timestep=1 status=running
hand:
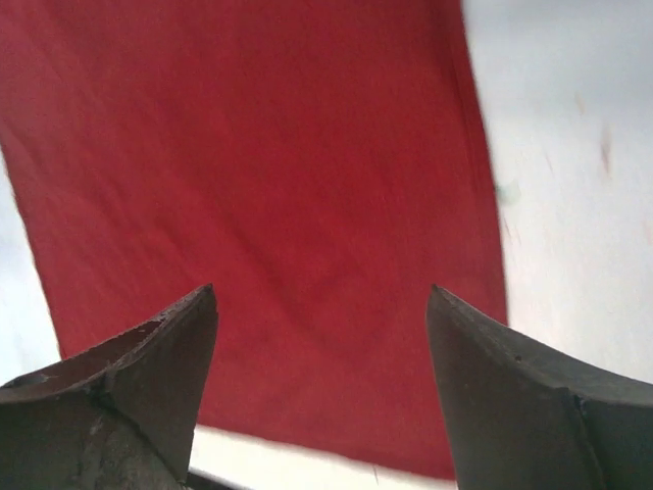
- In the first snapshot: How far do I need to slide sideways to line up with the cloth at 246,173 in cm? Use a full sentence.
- The lateral offset of the cloth at 246,173 from the gripper fingertips is 5.2 cm to the left.
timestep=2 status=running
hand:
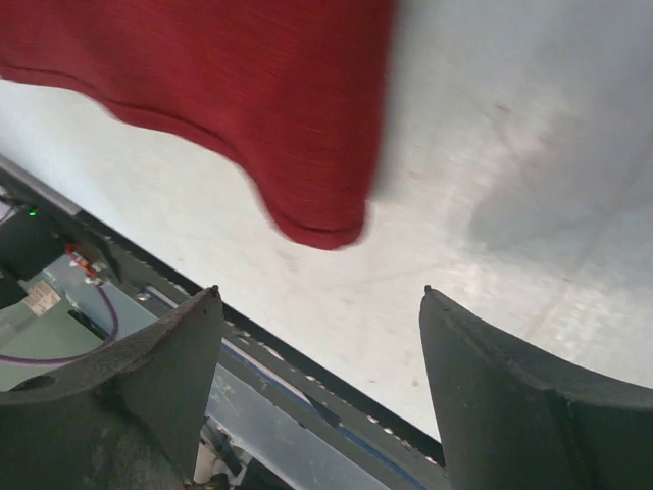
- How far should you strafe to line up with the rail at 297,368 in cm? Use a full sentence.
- Seen from the wrist camera, the rail at 297,368 is offset from the fingertips by 1.9 cm to the left.
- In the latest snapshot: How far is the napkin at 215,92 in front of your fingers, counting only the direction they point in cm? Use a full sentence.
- The axial distance from the jaws to the napkin at 215,92 is 6.3 cm.
